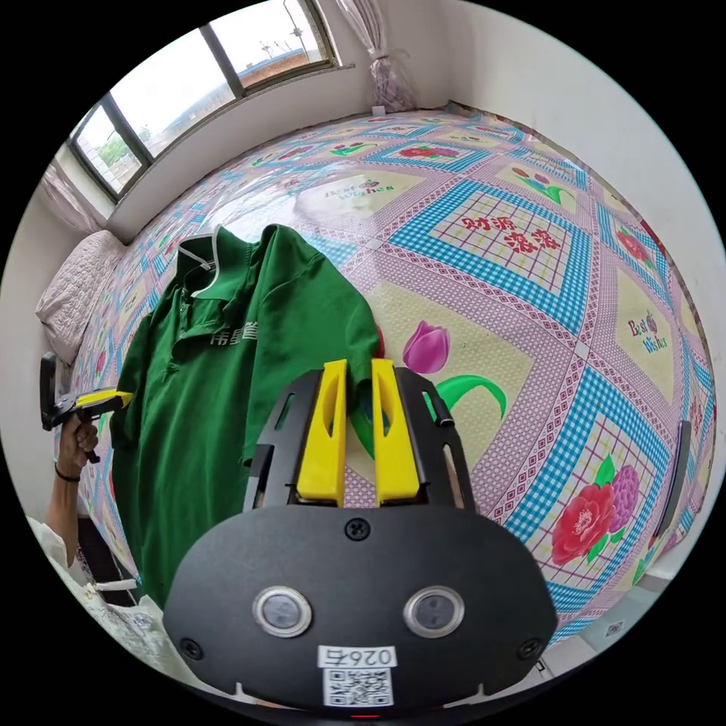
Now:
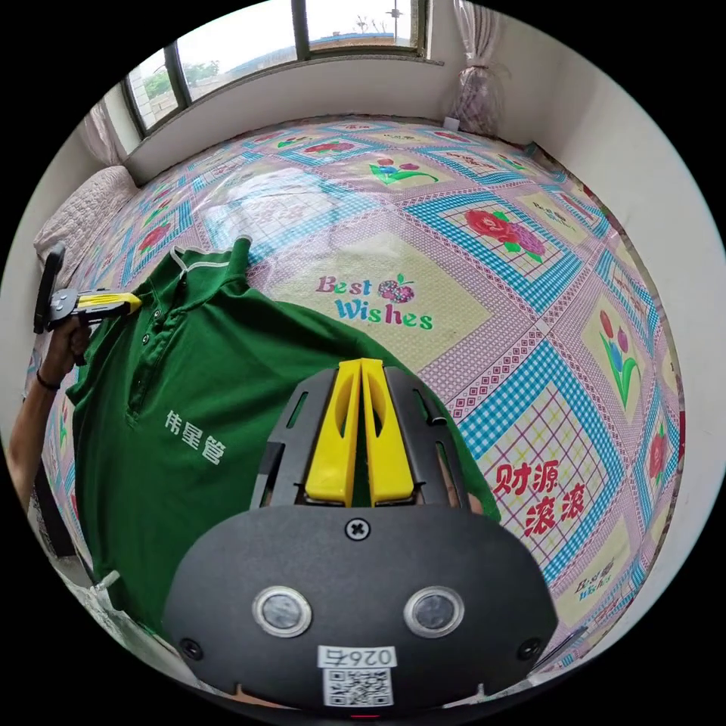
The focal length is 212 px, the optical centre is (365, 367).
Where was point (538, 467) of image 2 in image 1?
[492, 219]
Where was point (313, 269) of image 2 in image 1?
[318, 194]
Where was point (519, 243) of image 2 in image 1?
[439, 154]
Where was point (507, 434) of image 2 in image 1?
[458, 209]
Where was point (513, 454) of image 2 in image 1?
[468, 215]
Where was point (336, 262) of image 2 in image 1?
[331, 187]
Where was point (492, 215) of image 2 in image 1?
[418, 148]
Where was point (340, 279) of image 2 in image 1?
[336, 191]
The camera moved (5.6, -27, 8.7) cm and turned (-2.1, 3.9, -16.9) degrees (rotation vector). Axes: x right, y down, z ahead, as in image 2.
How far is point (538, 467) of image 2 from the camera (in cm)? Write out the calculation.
Match in image 1: (492, 219)
Lens distortion: too large to triangulate
Estimated depth ≈ 16.0 cm
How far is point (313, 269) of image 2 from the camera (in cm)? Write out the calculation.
Match in image 1: (318, 194)
Lens distortion: too large to triangulate
Estimated depth ≈ 25.1 cm
